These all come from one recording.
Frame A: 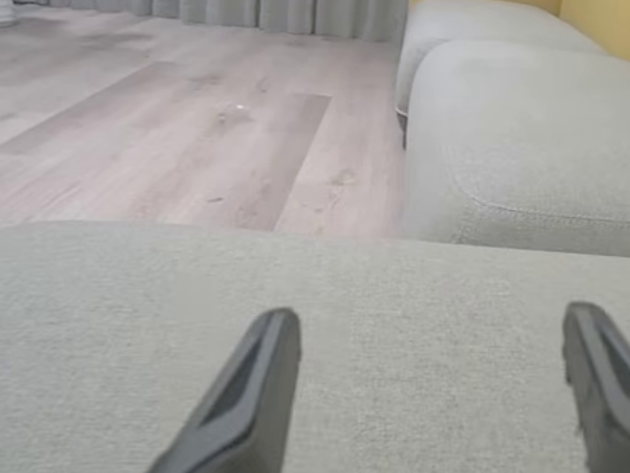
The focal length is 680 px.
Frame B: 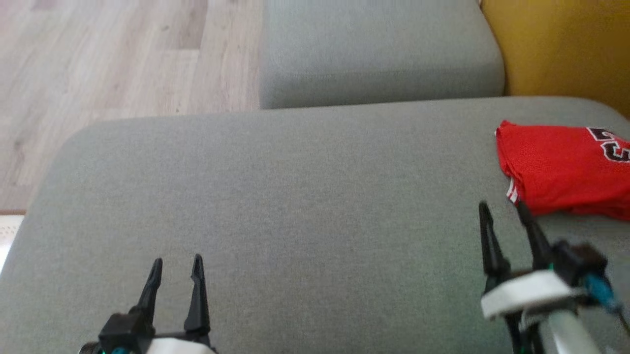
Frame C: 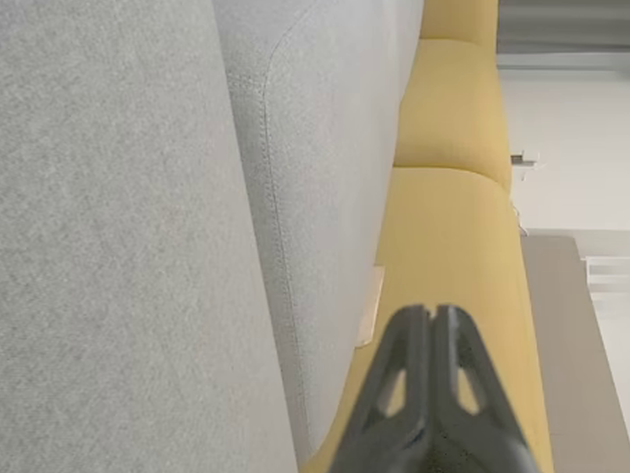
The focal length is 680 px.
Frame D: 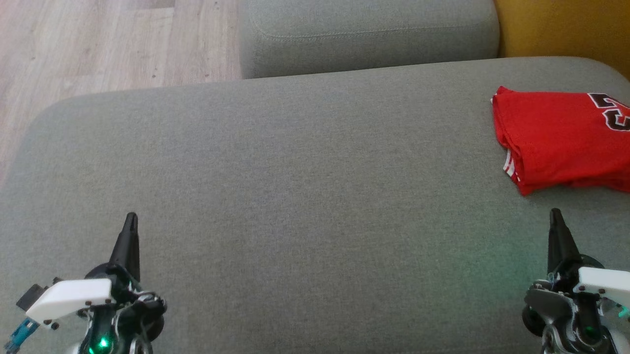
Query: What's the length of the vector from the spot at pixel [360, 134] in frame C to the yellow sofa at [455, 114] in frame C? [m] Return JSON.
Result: {"answer_m": 1.14}
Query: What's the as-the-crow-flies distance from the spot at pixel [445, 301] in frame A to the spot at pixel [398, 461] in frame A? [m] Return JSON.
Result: {"answer_m": 0.15}
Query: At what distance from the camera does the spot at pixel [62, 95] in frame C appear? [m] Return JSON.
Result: {"answer_m": 0.23}
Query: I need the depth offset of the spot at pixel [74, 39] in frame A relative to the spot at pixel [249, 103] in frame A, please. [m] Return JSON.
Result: {"answer_m": 0.81}
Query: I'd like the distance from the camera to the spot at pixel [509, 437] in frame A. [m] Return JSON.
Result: {"answer_m": 0.30}
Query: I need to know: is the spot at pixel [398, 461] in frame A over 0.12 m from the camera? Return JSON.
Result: {"answer": true}
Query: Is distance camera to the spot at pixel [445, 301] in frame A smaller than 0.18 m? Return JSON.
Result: {"answer": false}
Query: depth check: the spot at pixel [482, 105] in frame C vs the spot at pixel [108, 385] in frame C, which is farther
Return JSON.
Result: {"answer": "spot at pixel [482, 105] in frame C"}
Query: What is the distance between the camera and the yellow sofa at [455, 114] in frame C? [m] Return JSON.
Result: {"answer_m": 2.03}
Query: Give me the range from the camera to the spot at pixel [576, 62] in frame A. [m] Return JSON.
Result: {"answer_m": 1.38}
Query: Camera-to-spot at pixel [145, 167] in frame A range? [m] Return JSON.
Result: {"answer_m": 1.73}
